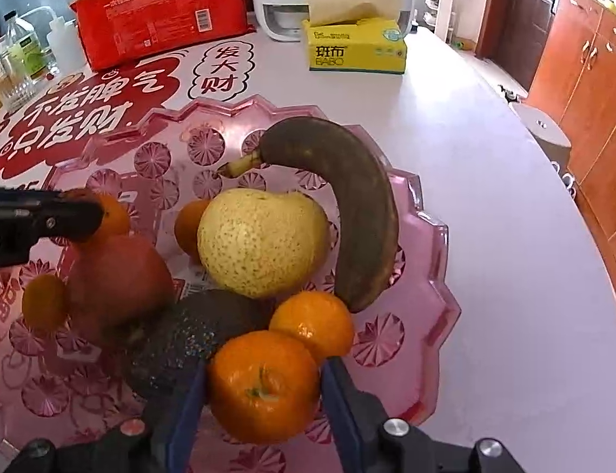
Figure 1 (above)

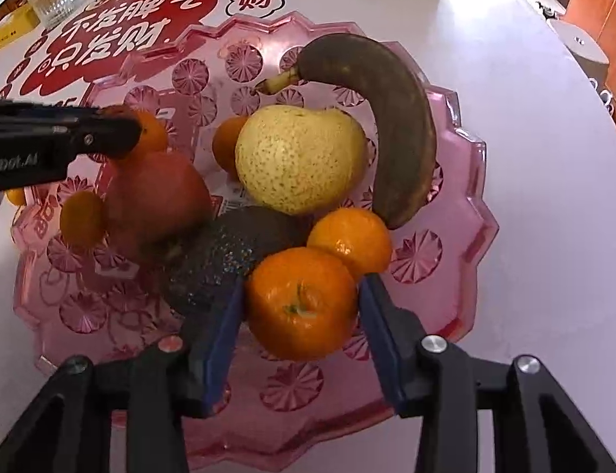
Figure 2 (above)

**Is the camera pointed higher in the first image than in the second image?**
Yes

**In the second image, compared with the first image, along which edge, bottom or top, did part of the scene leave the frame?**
Top

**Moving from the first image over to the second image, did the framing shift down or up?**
Down

